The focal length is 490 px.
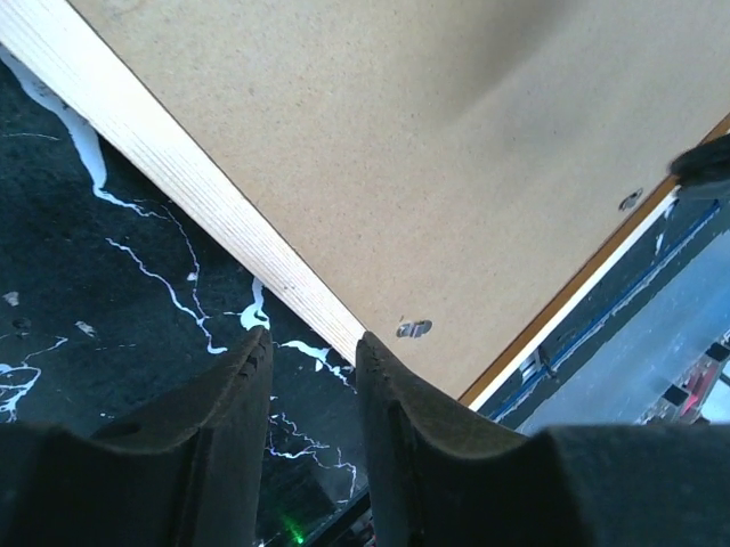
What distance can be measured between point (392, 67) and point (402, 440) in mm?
126

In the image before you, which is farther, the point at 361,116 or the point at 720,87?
the point at 720,87

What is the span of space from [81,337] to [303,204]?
84 millimetres

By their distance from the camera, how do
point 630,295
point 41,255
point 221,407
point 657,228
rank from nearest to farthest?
point 221,407 < point 41,255 < point 657,228 < point 630,295

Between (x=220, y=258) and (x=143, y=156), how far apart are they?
1.98 inches

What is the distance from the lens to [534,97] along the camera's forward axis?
0.696 feet

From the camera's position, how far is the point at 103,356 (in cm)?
15.7

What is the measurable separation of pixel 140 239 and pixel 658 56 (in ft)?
0.856

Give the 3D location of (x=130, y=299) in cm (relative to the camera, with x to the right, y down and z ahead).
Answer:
(-7.6, 0.8, 15.3)

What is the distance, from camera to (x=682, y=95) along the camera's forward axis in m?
0.295

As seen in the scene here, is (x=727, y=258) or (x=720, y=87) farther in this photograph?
(x=727, y=258)

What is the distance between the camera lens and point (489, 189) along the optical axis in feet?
0.741

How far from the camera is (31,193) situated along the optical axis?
0.393 feet

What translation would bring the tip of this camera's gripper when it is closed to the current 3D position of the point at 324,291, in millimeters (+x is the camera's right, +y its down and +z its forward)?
(0, -12, 41)

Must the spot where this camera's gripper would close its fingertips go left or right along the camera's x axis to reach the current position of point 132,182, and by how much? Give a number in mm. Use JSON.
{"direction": "left", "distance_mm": 50}

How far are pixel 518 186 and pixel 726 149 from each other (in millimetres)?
95

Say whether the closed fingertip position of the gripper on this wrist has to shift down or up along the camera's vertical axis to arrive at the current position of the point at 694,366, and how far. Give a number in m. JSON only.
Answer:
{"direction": "down", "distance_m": 0.133}

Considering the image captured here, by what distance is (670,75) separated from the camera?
0.901 ft

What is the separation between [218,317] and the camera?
17.9 centimetres

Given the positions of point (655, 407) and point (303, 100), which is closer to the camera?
point (303, 100)

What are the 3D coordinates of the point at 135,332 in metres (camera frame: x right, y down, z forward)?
(-0.078, 0.020, 0.160)

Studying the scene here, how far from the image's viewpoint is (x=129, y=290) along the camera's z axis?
0.151 m

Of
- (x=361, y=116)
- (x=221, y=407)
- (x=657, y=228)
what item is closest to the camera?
(x=221, y=407)

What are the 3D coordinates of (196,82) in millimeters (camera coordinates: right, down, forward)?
(-44, -49, 124)

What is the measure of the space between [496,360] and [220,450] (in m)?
0.273

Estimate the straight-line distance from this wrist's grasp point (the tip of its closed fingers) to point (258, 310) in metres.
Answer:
0.050

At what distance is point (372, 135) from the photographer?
0.168 meters
